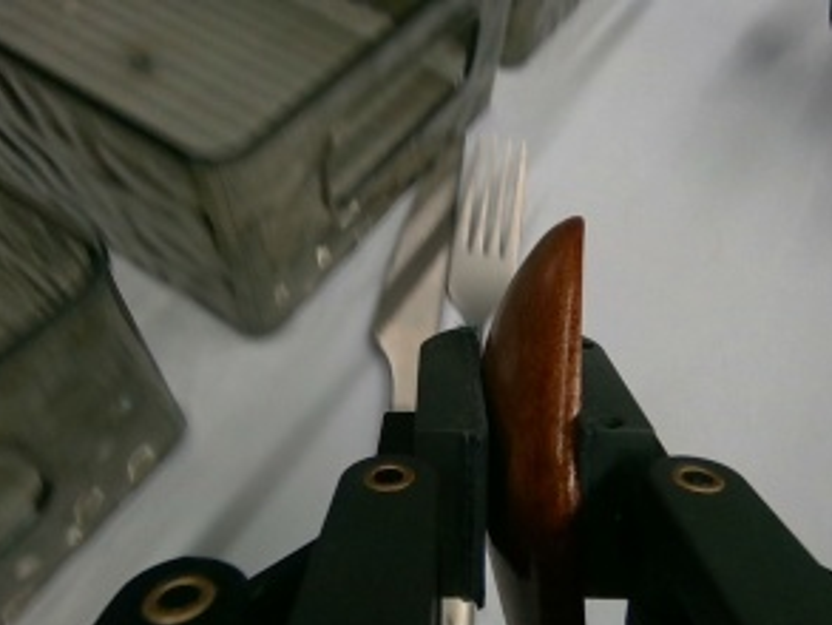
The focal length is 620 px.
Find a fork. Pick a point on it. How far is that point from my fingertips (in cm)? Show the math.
Where the fingertips would meet: pixel (504, 381), depth ≈ 11.4 cm
Fork: pixel (484, 262), depth ≈ 22.4 cm
Forward = object depth - fingertip depth = 22.4 - 11.4 = 11.0 cm
Right of the fingertips ≈ 0.2 cm
Down from the fingertips ≈ -3.6 cm
Distance = √(forward² + right² + down²) = √(11.0² + 0.2² + (-3.6)²) = 11.6 cm
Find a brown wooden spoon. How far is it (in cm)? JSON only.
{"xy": [532, 348], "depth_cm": 8.2}
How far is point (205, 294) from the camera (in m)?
0.189
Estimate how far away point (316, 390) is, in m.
0.192
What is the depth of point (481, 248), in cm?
22.7
